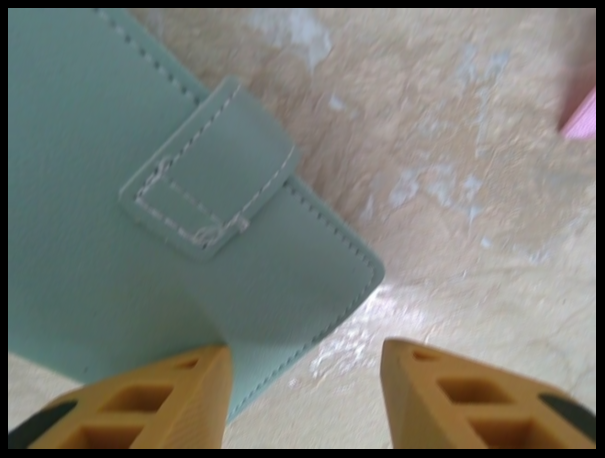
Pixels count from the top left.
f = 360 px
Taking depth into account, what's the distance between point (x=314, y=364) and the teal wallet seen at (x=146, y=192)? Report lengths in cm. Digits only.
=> 8.0
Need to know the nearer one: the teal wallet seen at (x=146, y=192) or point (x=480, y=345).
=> teal wallet seen at (x=146, y=192)
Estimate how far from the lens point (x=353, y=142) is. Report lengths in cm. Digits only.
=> 9.5
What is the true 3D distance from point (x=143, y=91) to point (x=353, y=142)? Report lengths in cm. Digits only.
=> 5.3
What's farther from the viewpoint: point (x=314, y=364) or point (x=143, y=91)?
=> point (x=314, y=364)
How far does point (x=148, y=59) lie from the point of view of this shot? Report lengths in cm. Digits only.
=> 6.5
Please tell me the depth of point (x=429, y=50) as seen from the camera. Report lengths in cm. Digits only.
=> 9.0
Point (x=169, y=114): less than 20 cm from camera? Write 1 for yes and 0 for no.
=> 1
